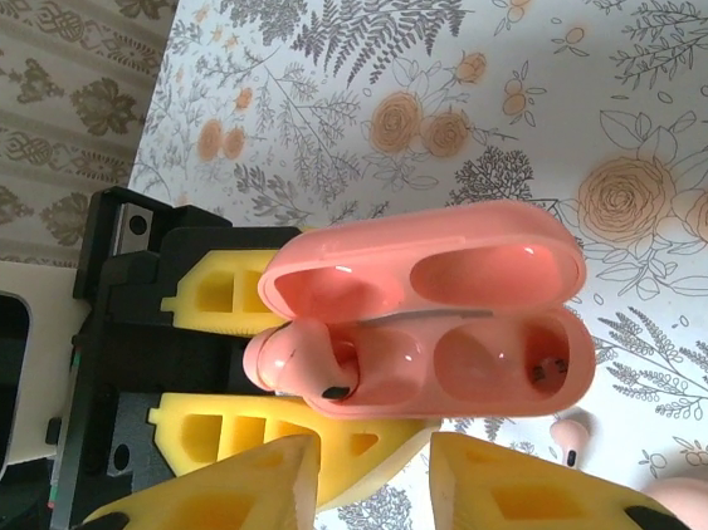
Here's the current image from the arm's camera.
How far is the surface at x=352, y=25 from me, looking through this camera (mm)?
349 mm

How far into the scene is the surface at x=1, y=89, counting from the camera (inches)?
20.4 in

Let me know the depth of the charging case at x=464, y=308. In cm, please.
9.2 cm

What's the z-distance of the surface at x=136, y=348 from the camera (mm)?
135 mm

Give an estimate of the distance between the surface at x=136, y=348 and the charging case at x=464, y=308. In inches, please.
3.6 in

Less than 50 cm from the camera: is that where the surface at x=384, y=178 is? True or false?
true

